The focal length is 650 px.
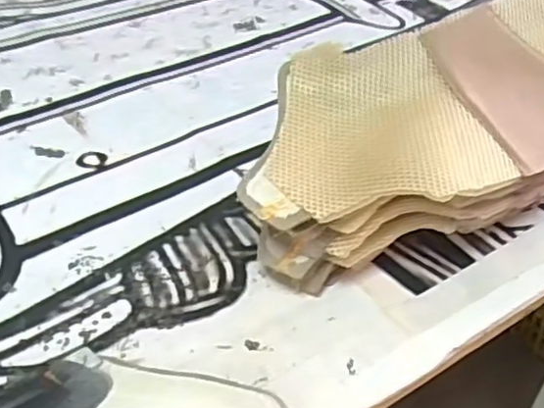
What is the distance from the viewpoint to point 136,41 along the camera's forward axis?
24.22 inches

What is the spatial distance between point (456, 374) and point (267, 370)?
2.888 feet

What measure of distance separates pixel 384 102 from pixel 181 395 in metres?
0.204

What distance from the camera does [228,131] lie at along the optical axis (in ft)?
1.657

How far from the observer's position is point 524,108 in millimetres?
396

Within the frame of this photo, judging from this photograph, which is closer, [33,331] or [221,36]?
[33,331]

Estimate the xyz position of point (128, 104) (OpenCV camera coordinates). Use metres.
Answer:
(-0.115, -0.080, 0.538)

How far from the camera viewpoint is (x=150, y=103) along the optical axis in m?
0.539

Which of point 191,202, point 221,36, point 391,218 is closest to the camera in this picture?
point 391,218

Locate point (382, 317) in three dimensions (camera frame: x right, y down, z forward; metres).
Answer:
(0.063, 0.065, 0.363)

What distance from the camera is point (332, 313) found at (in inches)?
14.37

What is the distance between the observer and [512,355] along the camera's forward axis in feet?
3.749

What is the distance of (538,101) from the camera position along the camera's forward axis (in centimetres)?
40.1

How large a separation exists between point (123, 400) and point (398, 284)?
173mm

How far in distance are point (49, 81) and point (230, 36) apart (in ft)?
0.565

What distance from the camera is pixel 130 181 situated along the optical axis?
46.2 cm

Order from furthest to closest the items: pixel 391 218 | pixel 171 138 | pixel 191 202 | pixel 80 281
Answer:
pixel 171 138
pixel 191 202
pixel 80 281
pixel 391 218

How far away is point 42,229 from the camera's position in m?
0.423

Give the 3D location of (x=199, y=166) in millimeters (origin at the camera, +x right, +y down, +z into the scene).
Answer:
(-52, -27, 476)

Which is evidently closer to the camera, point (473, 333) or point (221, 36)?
point (473, 333)

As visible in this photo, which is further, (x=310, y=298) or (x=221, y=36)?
(x=221, y=36)

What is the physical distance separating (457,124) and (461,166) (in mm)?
40

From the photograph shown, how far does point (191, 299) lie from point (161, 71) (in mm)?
274
